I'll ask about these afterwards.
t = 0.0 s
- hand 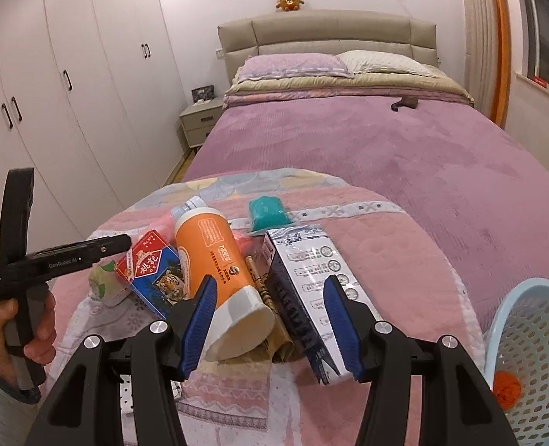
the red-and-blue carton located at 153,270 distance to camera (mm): 202
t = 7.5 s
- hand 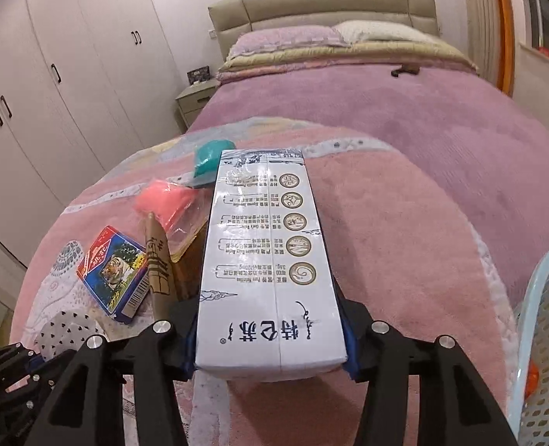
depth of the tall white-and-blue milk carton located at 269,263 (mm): 94
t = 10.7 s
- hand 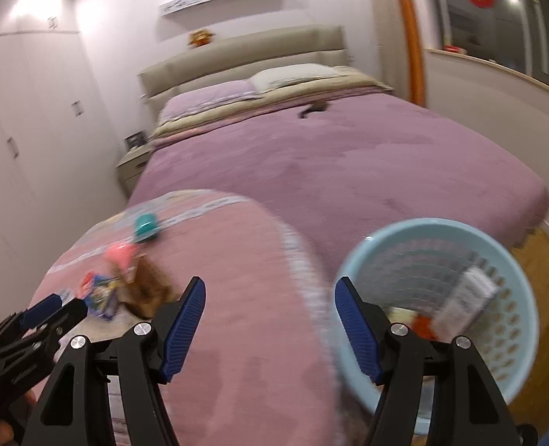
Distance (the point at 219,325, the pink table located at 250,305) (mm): 37
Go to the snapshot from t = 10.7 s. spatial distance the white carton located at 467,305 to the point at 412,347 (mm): 284
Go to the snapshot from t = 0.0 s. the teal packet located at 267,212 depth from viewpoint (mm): 246
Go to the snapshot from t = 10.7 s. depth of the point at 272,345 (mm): 190
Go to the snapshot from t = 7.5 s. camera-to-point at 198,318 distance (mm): 78
